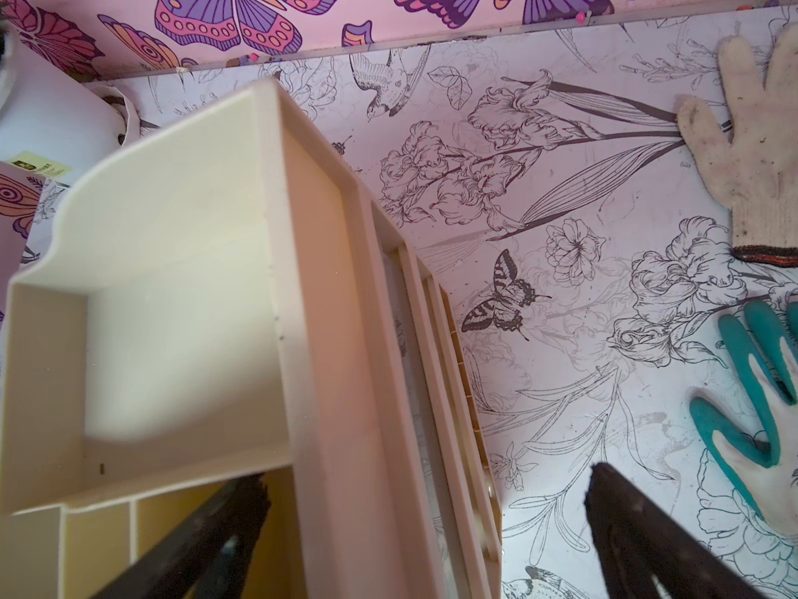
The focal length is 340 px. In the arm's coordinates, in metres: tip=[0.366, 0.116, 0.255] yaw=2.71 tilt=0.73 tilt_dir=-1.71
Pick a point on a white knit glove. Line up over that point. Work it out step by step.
White knit glove: at (782, 141)
Going straight down, the gripper lands at: (488, 410)
Offset right in the picture ≈ 0.271 m
Offset up in the picture ≈ 0.225 m
Picture right, in the arm's axes = (cos(yaw), sin(yaw)) = (cos(2.71), sin(2.71)) = (-0.908, 0.418)
Picture up, in the arm's axes = (-sin(yaw), cos(yaw)) = (-0.418, -0.908)
Move = offset right × picture right + offset up × picture up = 0.271 × (-0.908, 0.418) + 0.225 × (-0.418, -0.908) = (-0.340, -0.091) m
New position = tip + move = (0.366, 0.116) + (-0.340, -0.091) = (0.026, 0.025) m
Distance to move = √((-0.340)² + (-0.091)²) = 0.352 m
Lined up before moving (within 0.02 m)? 0.352 ≥ 0.02, so no
